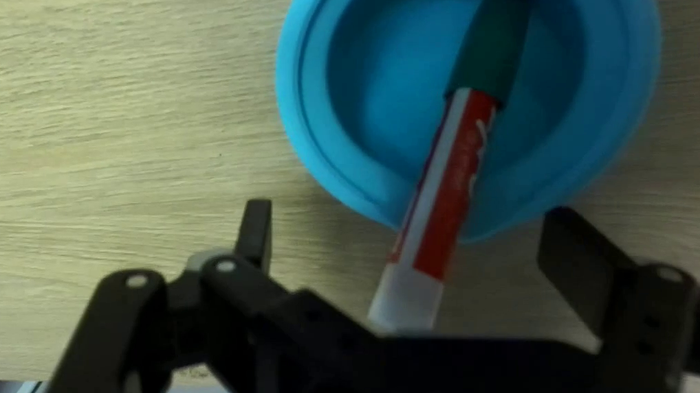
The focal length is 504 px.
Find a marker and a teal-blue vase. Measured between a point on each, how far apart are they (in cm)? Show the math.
Marker: pixel (450, 180), depth ≈ 14.1 cm
Teal-blue vase: pixel (301, 97), depth ≈ 15.6 cm
Offset in the image plane ≈ 4.9 cm
Depth offset = 15.6 - 14.1 = 1.5 cm
Distance = sqrt(offset in the image plane^2 + depth offset^2) = sqrt(4.9^2 + 1.5^2) = 5.1 cm
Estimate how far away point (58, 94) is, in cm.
25.2
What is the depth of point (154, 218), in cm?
28.6
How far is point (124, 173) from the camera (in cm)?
27.2
